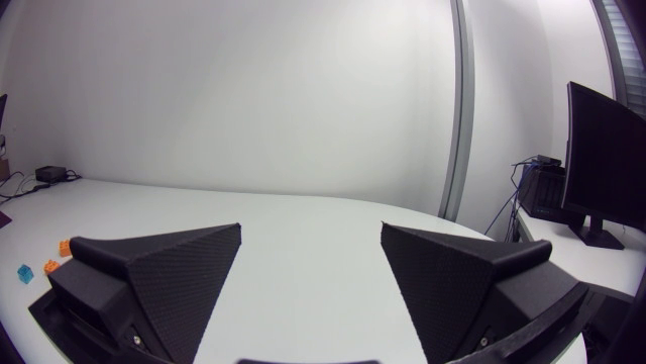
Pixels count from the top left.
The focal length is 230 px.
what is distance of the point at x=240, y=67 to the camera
69.0 centimetres
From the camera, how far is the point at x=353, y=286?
33.8 centimetres
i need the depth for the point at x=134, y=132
68.2 centimetres
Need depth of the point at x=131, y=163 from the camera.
70.6 centimetres
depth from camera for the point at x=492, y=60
77.6 centimetres
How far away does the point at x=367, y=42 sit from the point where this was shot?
72.0 centimetres
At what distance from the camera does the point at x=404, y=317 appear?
26.0 centimetres
